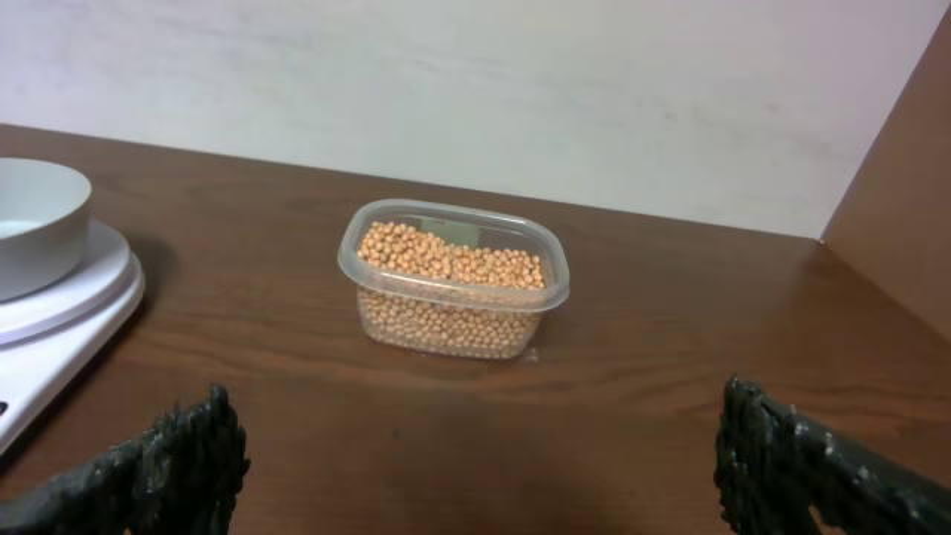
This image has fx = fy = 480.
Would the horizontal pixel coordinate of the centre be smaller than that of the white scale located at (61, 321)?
No.

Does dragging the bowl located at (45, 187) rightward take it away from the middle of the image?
No.

